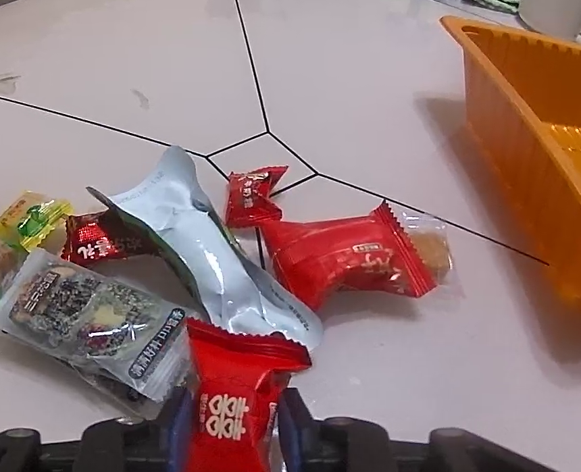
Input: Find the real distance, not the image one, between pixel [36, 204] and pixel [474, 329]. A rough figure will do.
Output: I get 0.22 m.
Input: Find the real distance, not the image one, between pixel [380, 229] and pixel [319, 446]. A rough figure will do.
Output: I get 0.14 m.
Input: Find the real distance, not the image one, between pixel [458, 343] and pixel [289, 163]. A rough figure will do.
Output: I get 0.14 m.
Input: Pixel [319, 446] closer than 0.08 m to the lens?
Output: no
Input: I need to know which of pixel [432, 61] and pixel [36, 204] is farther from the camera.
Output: Pixel [432, 61] is further.
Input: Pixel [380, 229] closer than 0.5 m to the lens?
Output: yes
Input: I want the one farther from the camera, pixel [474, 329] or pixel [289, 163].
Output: Farther: pixel [289, 163]
